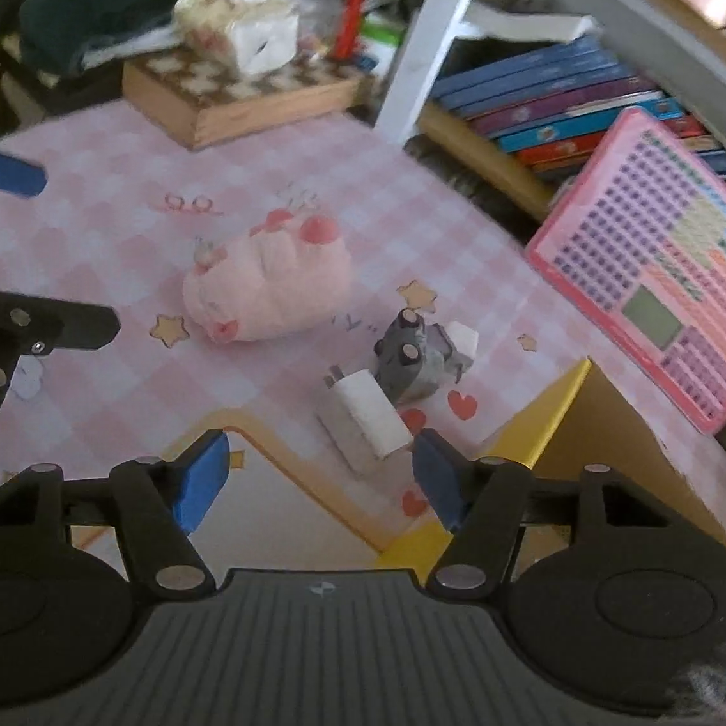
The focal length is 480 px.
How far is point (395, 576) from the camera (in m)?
0.056
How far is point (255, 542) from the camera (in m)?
0.241
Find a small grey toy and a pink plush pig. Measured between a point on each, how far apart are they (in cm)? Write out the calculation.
Small grey toy: pixel (418, 356), depth: about 29.9 cm
Pink plush pig: pixel (280, 278), depth: about 28.0 cm
Difference in the image plane: about 9.8 cm
Depth difference = 29.9 - 28.0 = 1.9 cm
Distance = sqrt(difference in the image plane^2 + depth difference^2) = sqrt(9.8^2 + 1.9^2) = 10.0 cm
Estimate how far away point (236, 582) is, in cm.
5.4
